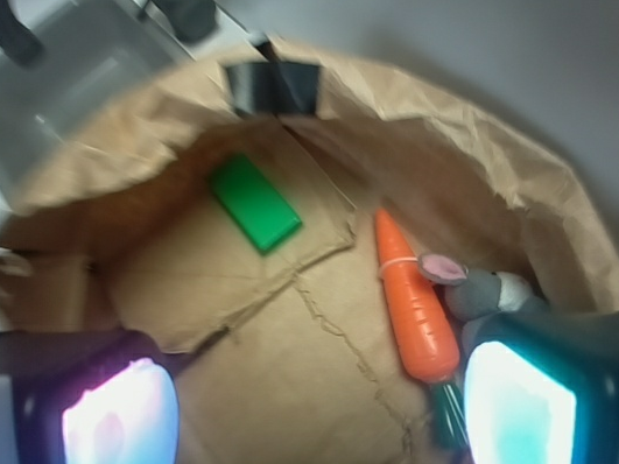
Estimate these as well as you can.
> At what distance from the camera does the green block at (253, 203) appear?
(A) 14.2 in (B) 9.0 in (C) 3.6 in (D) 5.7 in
B
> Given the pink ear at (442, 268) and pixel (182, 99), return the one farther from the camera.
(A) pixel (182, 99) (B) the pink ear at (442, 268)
B
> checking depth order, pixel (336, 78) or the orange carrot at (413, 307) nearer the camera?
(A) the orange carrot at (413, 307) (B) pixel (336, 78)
B
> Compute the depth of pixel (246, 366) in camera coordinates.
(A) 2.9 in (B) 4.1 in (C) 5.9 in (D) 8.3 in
D
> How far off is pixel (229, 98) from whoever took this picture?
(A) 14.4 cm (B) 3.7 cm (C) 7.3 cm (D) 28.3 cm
A
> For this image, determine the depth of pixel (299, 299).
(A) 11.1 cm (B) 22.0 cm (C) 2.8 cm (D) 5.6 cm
B
